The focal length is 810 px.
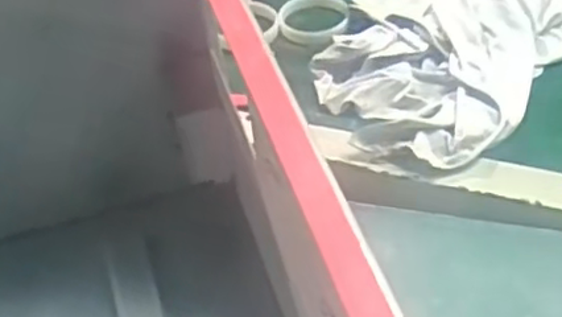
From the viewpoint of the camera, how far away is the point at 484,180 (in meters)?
0.746

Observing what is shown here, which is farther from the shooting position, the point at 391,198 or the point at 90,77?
the point at 391,198

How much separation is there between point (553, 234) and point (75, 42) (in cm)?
42.9

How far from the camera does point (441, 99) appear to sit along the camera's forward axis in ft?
2.641

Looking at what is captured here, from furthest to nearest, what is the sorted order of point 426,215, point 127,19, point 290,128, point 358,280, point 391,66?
1. point 391,66
2. point 426,215
3. point 127,19
4. point 290,128
5. point 358,280

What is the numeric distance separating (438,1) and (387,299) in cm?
69.0

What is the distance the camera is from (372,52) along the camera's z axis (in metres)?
0.859

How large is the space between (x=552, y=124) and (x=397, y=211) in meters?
0.207

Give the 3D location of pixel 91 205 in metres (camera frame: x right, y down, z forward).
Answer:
(-0.176, 0.044, 0.775)

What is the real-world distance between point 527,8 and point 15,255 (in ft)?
1.948

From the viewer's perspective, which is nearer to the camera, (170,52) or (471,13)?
(170,52)

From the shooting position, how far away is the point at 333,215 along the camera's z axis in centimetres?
33.1

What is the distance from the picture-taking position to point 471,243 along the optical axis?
698 mm

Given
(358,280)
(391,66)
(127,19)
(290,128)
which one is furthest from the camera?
(391,66)

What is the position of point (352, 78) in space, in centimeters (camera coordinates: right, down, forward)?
(7.6, -8.4, 86.1)

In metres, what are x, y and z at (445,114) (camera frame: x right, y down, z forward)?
(0.159, -0.043, 0.784)

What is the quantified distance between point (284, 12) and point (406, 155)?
11.47 inches

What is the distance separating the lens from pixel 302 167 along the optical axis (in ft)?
1.155

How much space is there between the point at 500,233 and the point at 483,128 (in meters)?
0.114

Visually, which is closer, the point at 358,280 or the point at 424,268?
the point at 358,280

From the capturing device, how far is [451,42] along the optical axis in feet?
2.908

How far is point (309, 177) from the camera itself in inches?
13.63

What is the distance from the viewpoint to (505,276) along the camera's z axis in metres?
0.673
